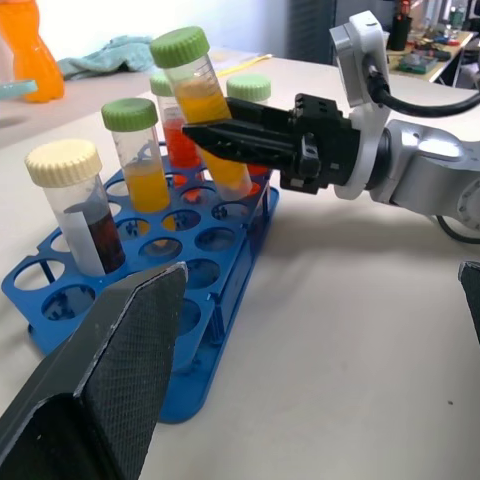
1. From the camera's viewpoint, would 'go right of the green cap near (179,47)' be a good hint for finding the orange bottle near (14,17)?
no
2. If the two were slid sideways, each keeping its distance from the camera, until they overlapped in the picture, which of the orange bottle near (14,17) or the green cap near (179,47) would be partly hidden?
the orange bottle
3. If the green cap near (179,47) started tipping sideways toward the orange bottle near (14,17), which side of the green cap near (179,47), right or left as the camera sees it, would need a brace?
left
